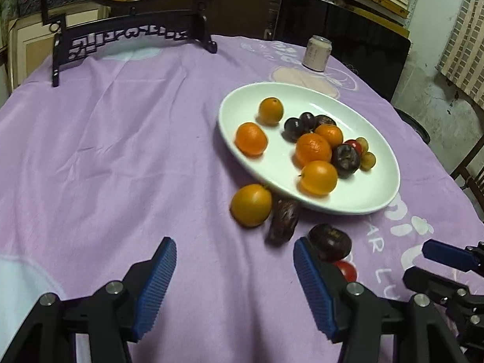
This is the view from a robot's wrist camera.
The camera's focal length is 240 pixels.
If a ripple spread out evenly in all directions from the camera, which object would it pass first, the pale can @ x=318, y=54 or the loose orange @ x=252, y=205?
the loose orange
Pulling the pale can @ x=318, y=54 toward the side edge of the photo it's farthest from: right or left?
left
